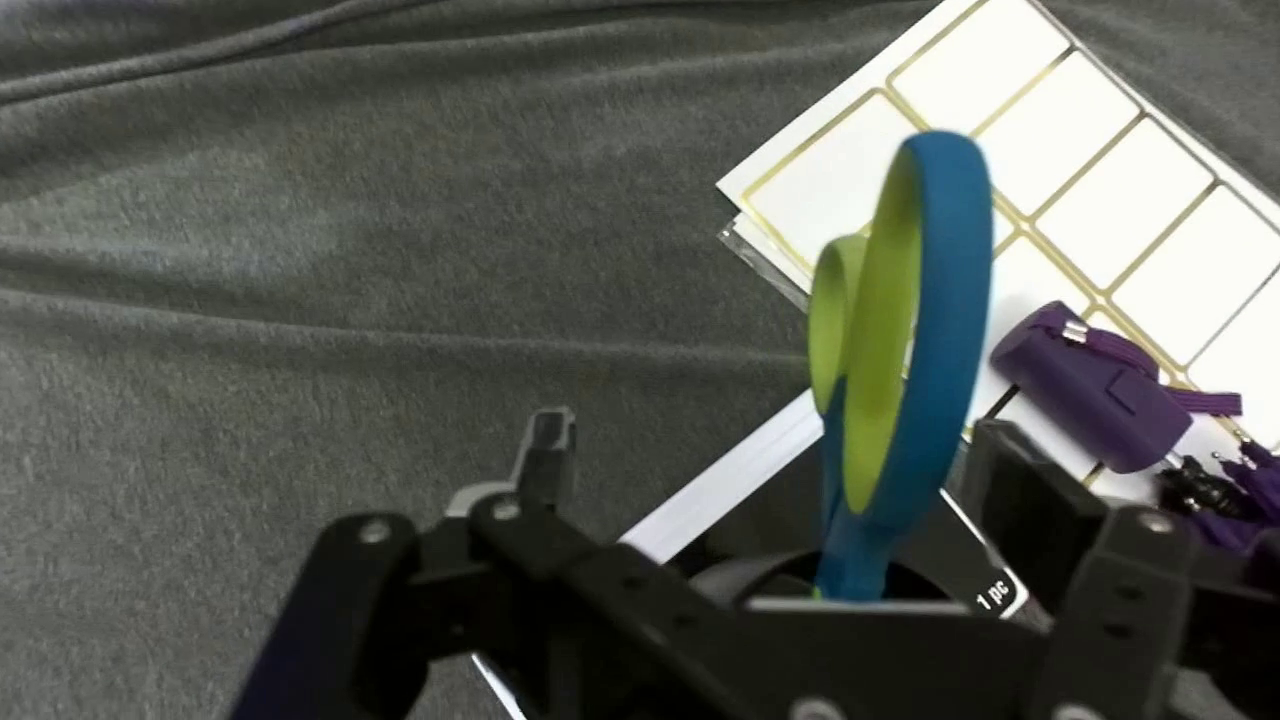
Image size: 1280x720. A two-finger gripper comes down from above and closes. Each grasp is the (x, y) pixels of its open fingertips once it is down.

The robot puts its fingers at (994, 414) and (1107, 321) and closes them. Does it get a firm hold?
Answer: Yes

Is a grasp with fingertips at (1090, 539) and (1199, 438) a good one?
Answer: No

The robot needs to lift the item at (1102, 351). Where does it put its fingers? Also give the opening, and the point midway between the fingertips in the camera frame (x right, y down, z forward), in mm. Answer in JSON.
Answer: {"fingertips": [[1004, 315], [1120, 481]], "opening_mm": 90, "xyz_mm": [195, 15, 340]}

